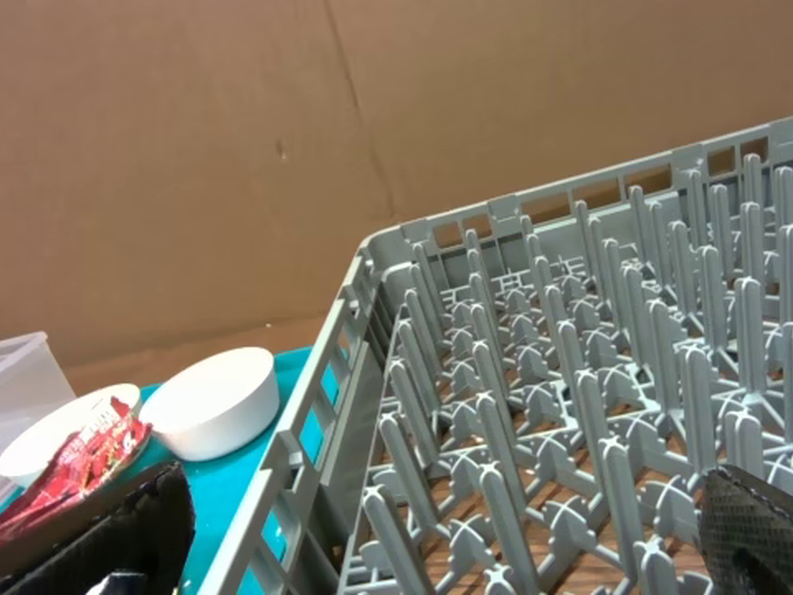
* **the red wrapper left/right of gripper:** left
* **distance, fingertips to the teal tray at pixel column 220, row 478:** 40.0 cm
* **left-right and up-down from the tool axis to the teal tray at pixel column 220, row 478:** 18.4 cm to the left and 24.4 cm down
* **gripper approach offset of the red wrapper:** 26.1 cm
